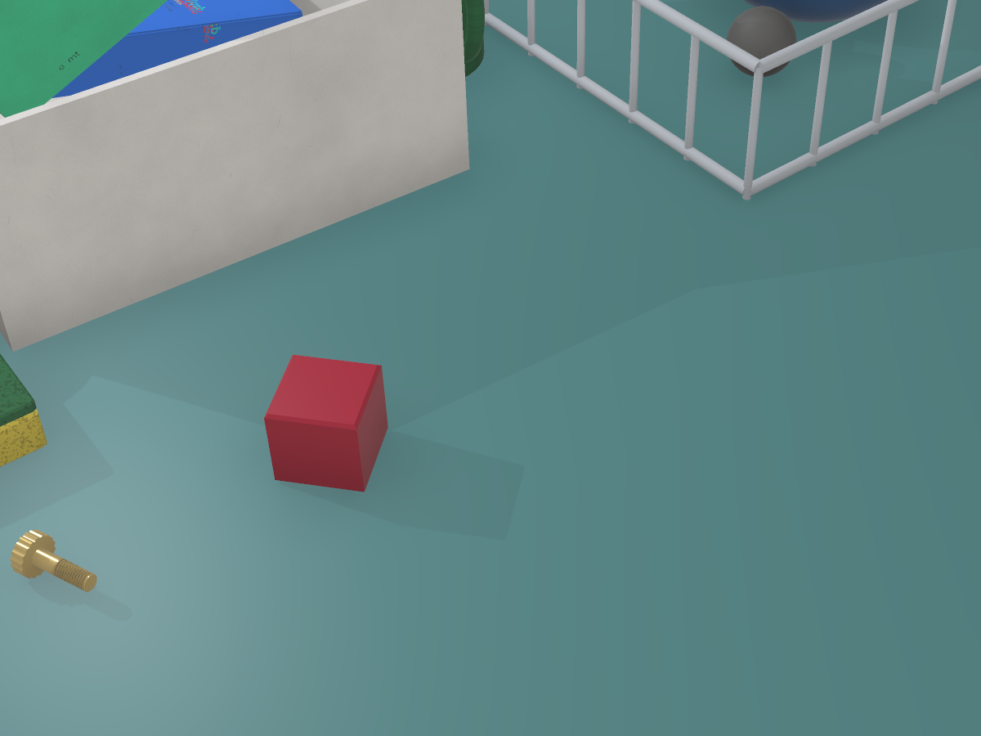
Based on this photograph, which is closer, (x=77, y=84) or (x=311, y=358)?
(x=311, y=358)

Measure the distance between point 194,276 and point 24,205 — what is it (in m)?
0.103

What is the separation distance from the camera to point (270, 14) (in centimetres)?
87.8

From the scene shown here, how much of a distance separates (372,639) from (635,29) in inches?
15.15

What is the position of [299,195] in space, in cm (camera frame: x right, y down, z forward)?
(-9.7, -8.7, 80.7)

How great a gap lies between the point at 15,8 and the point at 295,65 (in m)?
0.130

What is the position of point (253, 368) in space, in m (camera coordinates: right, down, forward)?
(-0.112, 0.000, 0.749)

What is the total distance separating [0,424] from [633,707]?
30.0 centimetres

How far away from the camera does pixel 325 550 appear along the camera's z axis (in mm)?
664

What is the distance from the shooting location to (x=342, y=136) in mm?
801

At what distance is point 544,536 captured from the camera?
0.666 meters

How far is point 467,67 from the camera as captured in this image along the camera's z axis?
929 millimetres

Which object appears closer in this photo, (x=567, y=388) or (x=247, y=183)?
(x=567, y=388)

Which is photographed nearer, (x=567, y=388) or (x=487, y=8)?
(x=567, y=388)

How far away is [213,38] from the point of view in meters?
0.867

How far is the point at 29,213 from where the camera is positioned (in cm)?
72.4

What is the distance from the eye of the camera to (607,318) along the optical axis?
2.519 ft
